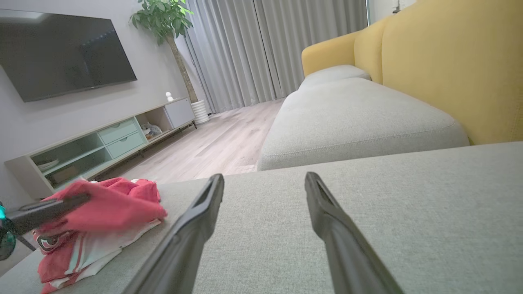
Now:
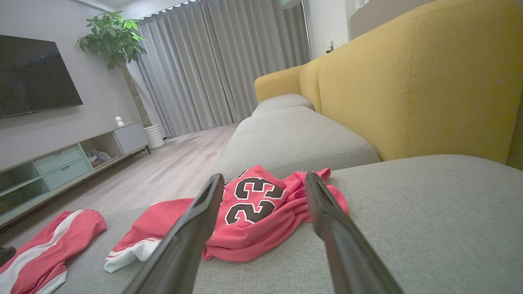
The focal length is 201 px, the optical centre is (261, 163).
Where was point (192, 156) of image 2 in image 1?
[235, 132]
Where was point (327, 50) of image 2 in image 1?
[394, 11]
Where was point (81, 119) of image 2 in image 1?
[136, 95]
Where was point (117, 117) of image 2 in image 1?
[167, 93]
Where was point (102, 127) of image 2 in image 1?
[154, 102]
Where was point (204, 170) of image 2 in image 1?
[248, 146]
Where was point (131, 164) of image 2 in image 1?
[179, 138]
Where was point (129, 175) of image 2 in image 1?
[178, 148]
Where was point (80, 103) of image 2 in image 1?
[134, 78]
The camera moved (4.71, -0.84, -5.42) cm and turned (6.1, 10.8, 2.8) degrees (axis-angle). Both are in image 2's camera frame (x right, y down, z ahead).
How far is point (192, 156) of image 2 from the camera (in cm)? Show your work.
Same point in image 1: (235, 132)
Lens distortion: small
Without the rotation = (235, 132) rotated by (-6.1, -10.8, -2.8) degrees = (194, 155)
Disparity in x = 194 − 192 = 2 px, too small to triangulate
Depth by eye ≈ 228.3 cm
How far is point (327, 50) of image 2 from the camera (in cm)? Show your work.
Same point in image 1: (394, 11)
Lens distortion: too large to triangulate
Depth by eye ≈ 216.7 cm
